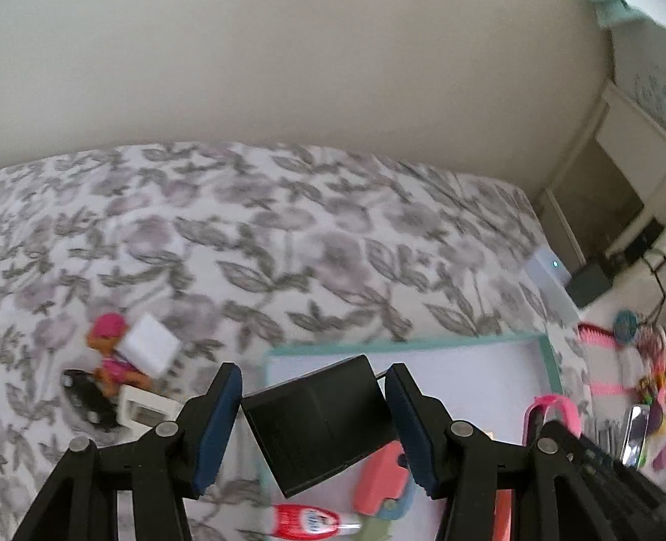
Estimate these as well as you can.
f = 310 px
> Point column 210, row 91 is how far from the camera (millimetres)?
379 millimetres.
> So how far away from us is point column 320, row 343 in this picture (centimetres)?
26.7 centimetres.
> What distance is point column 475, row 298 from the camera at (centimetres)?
32.0 centimetres.
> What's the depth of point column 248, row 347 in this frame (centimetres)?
25.4 centimetres.
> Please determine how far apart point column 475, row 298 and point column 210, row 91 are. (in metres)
0.453 metres.
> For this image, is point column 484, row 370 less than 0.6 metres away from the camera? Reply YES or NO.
YES.
